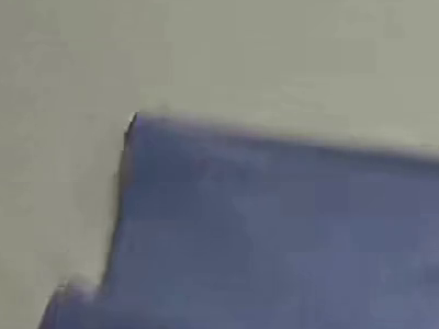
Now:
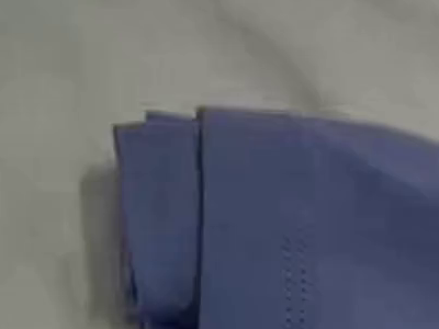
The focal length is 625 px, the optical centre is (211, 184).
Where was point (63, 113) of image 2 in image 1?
out of view
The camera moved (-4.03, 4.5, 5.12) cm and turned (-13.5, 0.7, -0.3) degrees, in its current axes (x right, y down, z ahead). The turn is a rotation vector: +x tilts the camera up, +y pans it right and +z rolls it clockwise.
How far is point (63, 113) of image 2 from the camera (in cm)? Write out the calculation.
In image 1: out of view, so can't triangulate
Depth: about 15.8 cm
